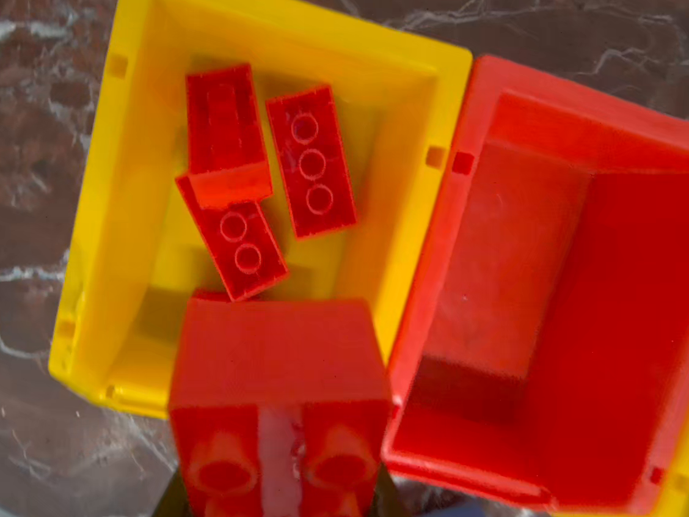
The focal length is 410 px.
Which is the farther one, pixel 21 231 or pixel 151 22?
pixel 21 231

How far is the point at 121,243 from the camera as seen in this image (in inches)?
6.10

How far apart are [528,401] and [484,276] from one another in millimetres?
73

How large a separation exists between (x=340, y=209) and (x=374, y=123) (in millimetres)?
51

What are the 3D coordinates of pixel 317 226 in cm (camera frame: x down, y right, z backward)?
(-1.5, -1.4, -20.0)

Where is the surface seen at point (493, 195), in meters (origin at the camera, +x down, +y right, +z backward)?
(-0.033, 0.079, -0.238)

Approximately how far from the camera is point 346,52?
14.0 cm

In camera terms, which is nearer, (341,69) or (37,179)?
(341,69)

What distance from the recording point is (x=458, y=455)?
0.220m

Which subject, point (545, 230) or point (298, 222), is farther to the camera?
point (545, 230)

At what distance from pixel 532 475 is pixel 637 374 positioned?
0.070 meters

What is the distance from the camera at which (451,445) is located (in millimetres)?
227

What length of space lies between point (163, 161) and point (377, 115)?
110mm

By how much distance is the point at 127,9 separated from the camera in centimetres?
12.2

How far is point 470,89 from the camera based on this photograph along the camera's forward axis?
148mm

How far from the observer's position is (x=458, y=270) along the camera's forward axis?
0.793 feet

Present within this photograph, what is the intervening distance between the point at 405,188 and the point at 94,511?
0.824ft

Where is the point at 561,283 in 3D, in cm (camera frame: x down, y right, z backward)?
(1.2, 11.8, -25.1)

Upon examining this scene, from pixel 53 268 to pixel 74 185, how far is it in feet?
0.147

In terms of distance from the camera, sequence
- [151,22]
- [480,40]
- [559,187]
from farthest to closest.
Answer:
[559,187] > [480,40] > [151,22]

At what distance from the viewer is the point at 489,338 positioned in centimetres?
25.3

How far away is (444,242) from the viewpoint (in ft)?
0.509

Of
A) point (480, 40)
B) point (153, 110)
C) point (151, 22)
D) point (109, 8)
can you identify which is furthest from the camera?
point (480, 40)
